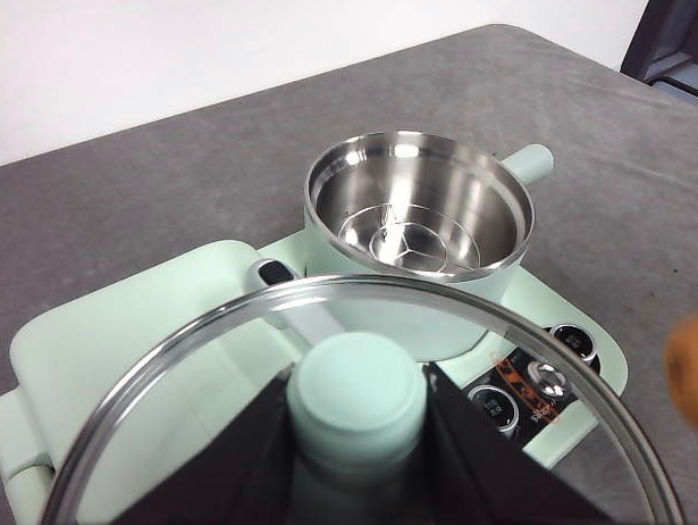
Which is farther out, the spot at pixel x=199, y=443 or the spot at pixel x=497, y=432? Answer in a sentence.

It's the spot at pixel x=199, y=443.

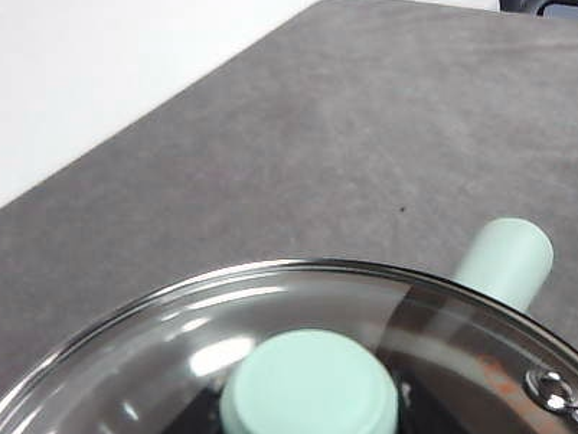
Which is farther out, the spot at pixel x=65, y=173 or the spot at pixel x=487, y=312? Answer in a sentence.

It's the spot at pixel x=65, y=173.

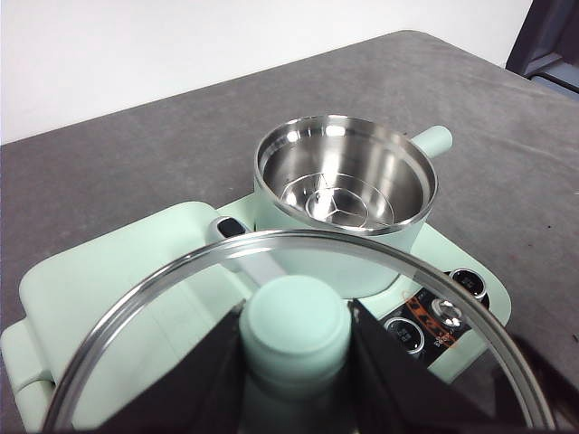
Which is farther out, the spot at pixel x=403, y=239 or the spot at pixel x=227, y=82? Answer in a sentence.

It's the spot at pixel x=227, y=82.

